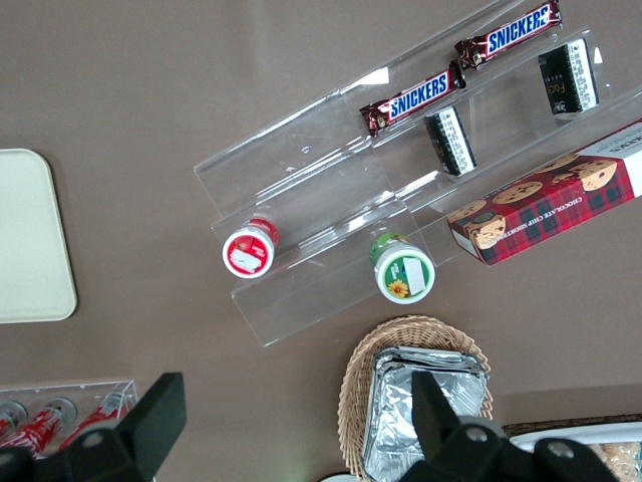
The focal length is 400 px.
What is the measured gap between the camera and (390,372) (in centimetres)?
54.5

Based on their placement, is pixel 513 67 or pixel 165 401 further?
pixel 513 67

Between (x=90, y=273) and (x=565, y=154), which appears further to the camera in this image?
(x=90, y=273)

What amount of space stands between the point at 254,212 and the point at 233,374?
26.5 centimetres

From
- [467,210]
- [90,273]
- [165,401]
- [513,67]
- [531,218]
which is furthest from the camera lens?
[90,273]

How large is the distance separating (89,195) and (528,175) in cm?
58.4

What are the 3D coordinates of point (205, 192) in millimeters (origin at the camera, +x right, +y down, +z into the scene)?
(-173, -65, 564)

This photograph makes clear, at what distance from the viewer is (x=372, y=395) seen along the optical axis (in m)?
0.56

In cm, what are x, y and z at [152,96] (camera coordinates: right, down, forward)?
(-23.2, -18.8, 53.3)

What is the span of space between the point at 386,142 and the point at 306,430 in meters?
0.48

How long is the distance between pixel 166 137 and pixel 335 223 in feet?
0.86

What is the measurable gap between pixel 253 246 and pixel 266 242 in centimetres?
1.5

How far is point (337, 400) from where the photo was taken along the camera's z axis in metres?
0.65

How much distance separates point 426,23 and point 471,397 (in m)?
0.50

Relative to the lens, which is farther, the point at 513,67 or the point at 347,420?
the point at 347,420

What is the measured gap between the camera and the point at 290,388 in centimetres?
64.0

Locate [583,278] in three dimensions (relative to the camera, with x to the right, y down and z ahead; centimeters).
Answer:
(38.9, 6.2, 60.9)

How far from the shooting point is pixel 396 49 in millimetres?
525

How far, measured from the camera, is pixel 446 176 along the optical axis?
552 mm

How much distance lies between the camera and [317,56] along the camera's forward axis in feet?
1.73

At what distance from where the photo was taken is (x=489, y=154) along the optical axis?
1.838 ft

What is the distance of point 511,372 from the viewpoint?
0.65 metres

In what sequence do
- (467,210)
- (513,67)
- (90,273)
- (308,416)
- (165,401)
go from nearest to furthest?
1. (165,401)
2. (467,210)
3. (513,67)
4. (90,273)
5. (308,416)
